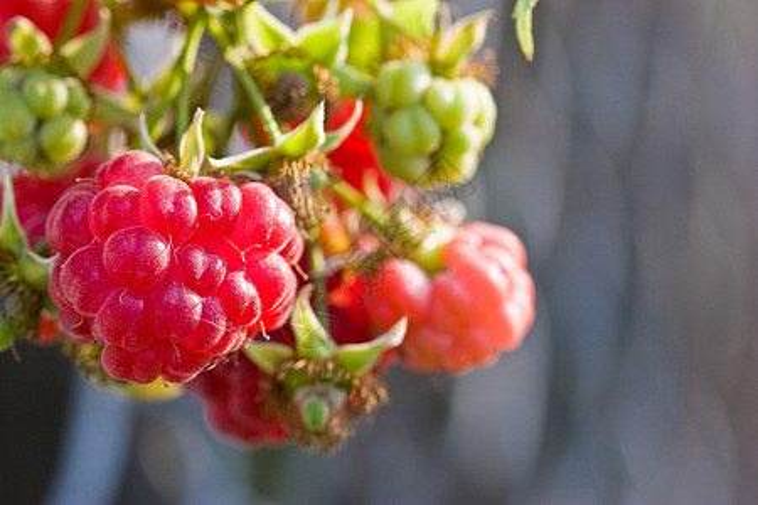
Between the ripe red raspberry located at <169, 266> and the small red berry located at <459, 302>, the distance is 0.037 m.
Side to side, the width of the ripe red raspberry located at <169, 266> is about 0.017 m.
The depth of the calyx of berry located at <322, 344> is 0.125 m.
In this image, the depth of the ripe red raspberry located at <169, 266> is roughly 0.107 m.
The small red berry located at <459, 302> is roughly 0.012 m across.
